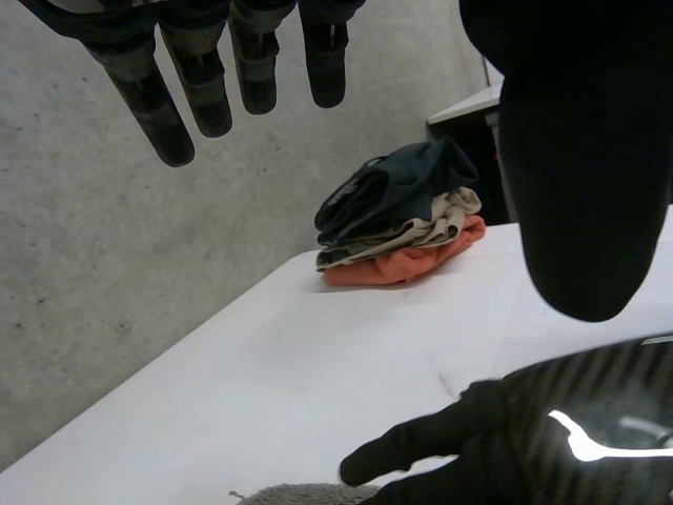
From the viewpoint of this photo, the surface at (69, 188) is 603 millimeters away.
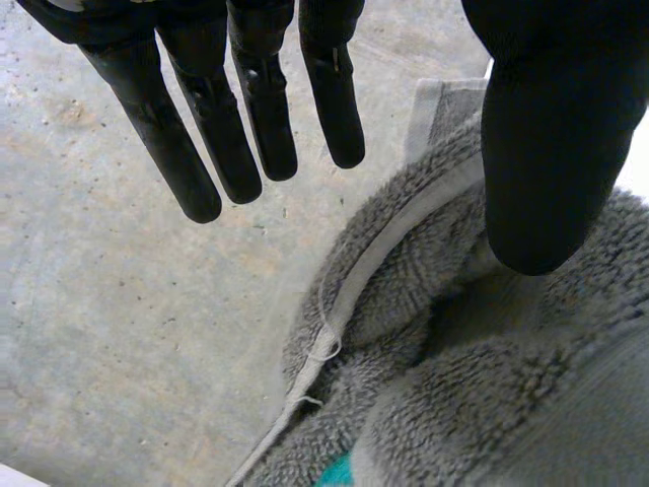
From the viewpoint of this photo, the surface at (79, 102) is 439 millimeters away.
